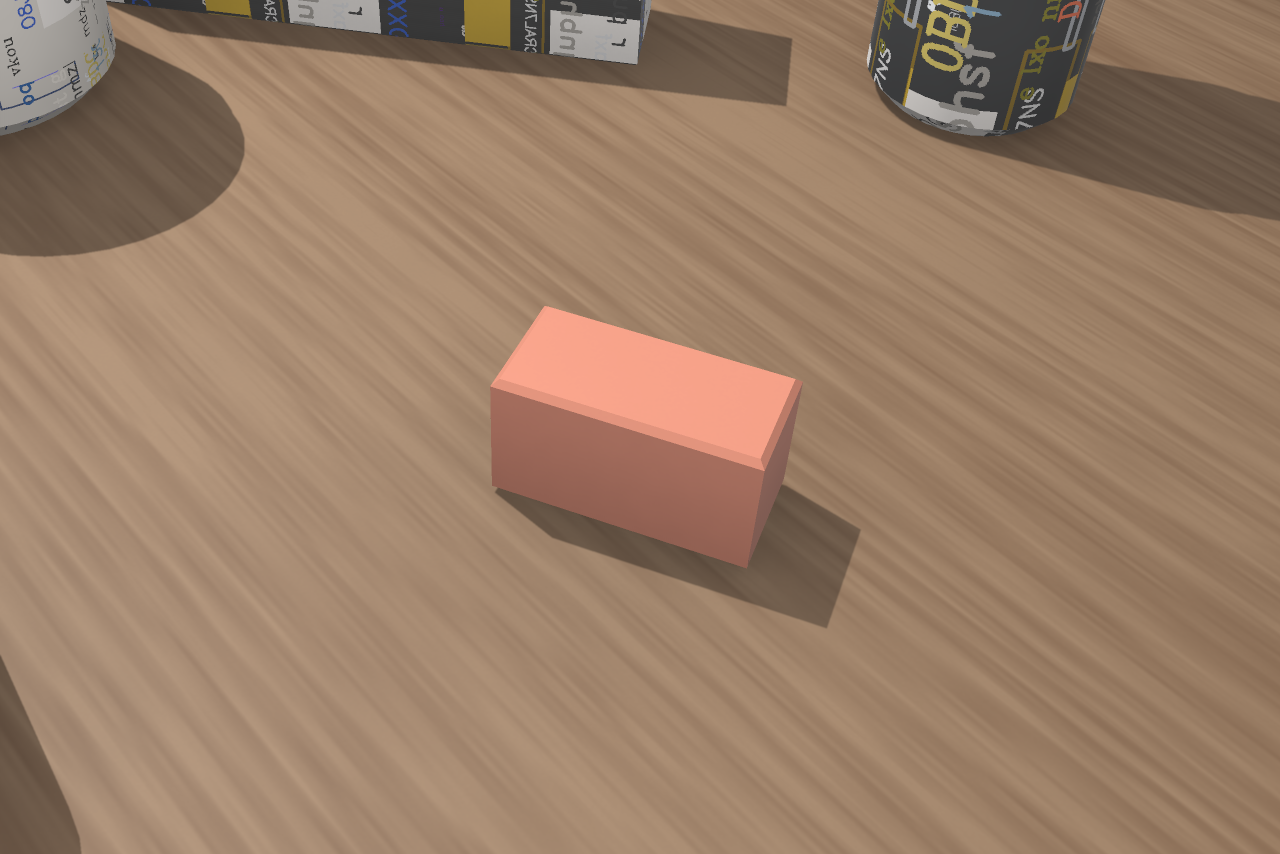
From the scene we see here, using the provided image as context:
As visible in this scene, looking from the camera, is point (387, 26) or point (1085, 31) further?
point (387, 26)

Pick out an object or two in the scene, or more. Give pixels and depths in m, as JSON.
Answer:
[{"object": "block", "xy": [642, 433], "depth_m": 0.264}]

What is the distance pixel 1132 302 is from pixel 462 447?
173mm

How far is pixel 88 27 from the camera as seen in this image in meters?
0.371

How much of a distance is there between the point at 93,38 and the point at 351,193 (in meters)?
0.085

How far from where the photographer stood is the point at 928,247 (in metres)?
0.361

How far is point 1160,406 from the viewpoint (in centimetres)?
32.3

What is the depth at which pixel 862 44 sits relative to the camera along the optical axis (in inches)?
17.07

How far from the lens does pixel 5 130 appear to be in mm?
367

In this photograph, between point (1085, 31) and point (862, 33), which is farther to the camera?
point (862, 33)

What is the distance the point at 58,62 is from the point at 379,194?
9.1cm

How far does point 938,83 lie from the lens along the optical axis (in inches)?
15.23

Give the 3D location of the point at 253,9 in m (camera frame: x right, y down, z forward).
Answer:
(-0.116, -0.125, 0.418)

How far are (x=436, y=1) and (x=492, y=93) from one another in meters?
0.035

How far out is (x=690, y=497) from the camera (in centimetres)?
27.1

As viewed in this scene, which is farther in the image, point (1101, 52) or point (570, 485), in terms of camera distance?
point (1101, 52)

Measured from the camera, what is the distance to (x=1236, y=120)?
0.416 metres

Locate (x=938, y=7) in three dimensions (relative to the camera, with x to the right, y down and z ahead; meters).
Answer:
(0.080, -0.113, 0.374)
